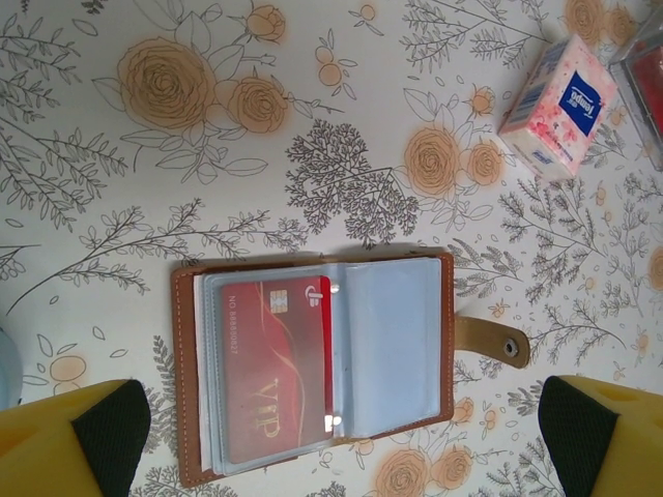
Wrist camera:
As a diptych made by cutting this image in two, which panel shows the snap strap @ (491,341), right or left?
Right.

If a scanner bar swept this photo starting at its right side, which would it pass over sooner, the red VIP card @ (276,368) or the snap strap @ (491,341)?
The snap strap.

